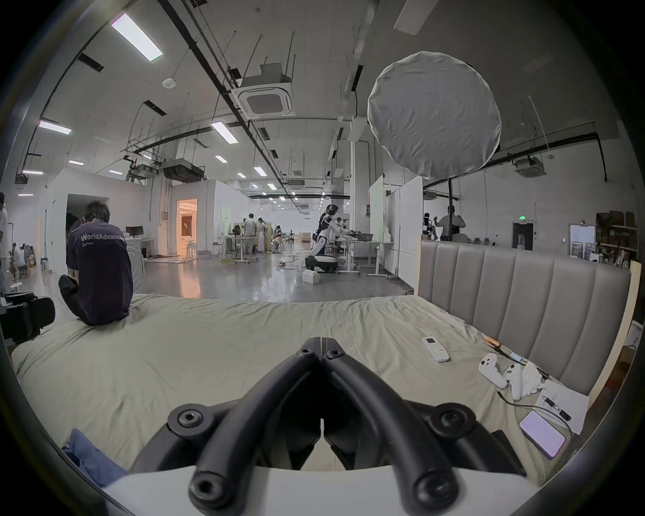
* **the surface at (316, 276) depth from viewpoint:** 333 cm
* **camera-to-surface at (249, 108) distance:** 269 cm
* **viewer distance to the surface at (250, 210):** 710 cm
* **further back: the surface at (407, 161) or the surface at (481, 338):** The surface at (407, 161)
